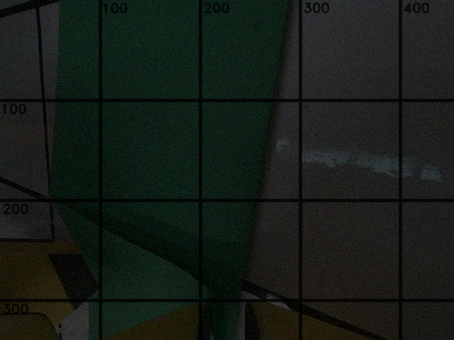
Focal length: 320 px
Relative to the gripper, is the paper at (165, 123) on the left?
Yes
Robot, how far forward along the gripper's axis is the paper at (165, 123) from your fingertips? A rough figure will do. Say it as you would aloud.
Five centimetres
